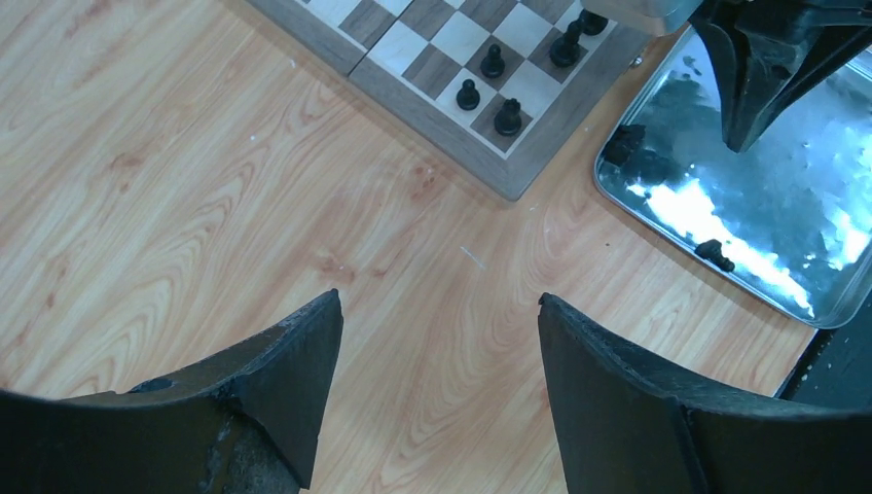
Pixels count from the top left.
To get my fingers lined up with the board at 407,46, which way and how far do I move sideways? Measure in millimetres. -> 24 mm to the left
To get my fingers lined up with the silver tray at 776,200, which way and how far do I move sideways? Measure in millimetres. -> 226 mm to the right
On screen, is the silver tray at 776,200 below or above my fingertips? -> above
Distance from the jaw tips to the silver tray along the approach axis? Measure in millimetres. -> about 135 mm
